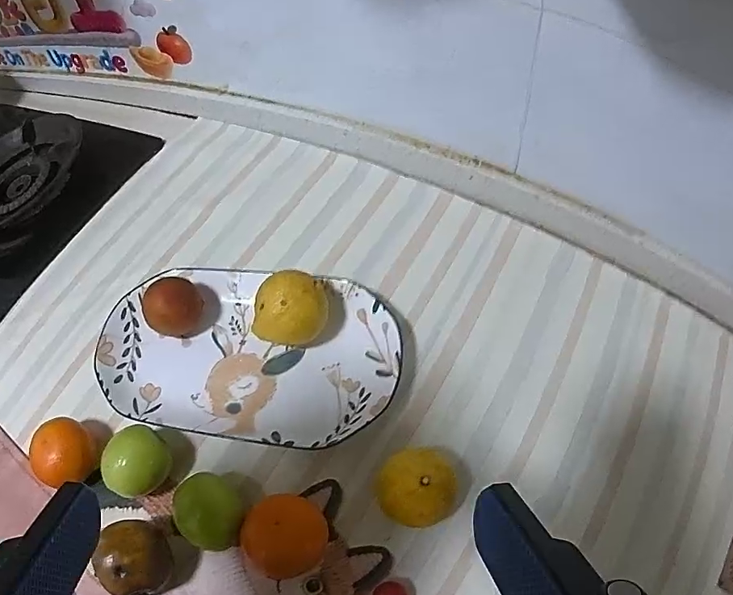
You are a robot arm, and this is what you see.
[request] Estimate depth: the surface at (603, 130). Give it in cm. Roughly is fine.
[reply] 39 centimeters.
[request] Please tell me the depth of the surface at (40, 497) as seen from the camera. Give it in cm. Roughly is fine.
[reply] 36 centimeters.
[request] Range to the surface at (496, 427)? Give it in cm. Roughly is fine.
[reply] 40 centimeters.
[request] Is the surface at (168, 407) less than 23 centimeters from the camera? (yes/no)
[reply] No.
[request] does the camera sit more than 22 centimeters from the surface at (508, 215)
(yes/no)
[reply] Yes.
